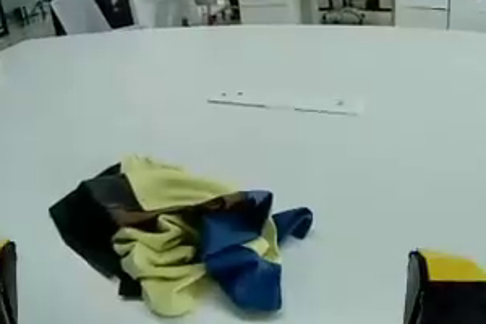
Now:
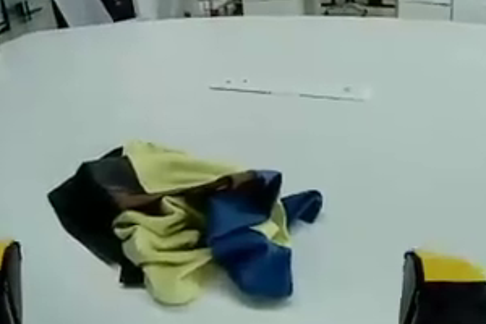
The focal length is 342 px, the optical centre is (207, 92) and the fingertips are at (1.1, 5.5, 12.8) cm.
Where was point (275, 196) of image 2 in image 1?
[266, 214]
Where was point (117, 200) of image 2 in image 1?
[115, 216]
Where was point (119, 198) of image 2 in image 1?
[117, 215]
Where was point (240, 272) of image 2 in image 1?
[233, 287]
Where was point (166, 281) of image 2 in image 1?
[162, 294]
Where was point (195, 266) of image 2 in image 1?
[190, 281]
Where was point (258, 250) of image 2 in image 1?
[249, 267]
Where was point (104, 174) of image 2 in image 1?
[102, 191]
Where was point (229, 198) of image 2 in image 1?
[222, 217]
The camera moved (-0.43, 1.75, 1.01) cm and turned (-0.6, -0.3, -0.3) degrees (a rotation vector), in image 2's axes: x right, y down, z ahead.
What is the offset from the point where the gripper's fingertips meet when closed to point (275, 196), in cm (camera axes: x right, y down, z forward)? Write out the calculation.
Match in image 1: (266, 214)
Lens distortion: too large to triangulate
Depth by eye: about 29.5 cm
Right of the camera: about 6.2 cm
Down from the camera: about 9.4 cm
From the fingertips = (right, down, depth) - fingertips = (6.2, 9.4, 29.5) - (1.1, 5.5, 12.8) = (5.1, 3.9, 16.7) cm
Would closing now pinch that exact spot? no
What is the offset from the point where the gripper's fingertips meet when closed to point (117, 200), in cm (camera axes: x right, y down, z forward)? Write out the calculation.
Match in image 1: (115, 216)
Lens distortion: too large to triangulate
Depth by eye: about 31.5 cm
Right of the camera: about -8.8 cm
Down from the camera: about 10.5 cm
From the fingertips = (right, down, depth) - fingertips = (-8.8, 10.5, 31.5) - (1.1, 5.5, 12.8) = (-9.9, 5.0, 18.7) cm
Would closing now pinch that exact spot? no
